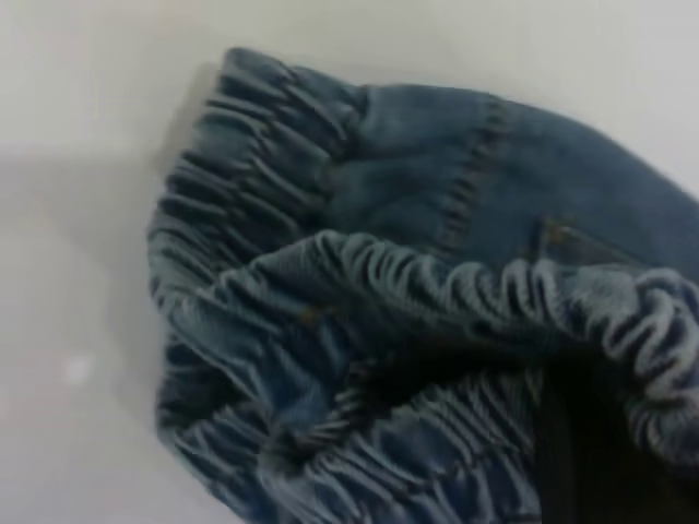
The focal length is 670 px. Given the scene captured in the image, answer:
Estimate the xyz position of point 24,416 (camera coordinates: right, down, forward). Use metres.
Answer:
(-0.092, 0.041, 0.188)

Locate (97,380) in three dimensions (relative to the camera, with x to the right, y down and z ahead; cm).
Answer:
(-7.6, 3.2, 19.7)

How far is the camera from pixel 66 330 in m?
0.193

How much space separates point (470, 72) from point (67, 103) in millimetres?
144

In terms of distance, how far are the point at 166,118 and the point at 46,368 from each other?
82 millimetres

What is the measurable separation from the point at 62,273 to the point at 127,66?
6.5 centimetres

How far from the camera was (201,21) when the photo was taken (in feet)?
0.698

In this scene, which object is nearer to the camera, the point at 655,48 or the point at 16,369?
the point at 16,369

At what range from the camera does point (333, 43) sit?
233 mm

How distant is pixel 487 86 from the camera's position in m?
0.259

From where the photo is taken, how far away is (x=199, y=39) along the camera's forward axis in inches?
8.36

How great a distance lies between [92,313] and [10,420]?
36 millimetres

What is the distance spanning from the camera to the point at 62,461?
0.192 meters

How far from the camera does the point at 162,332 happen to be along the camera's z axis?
0.205 meters

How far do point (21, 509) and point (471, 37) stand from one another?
22.0cm

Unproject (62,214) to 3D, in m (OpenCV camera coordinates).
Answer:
(-0.084, -0.016, 0.194)

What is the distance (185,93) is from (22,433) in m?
0.111

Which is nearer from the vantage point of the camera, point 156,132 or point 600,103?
point 156,132

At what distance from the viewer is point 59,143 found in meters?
0.194

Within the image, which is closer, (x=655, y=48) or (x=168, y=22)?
(x=168, y=22)

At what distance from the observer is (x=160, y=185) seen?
206mm
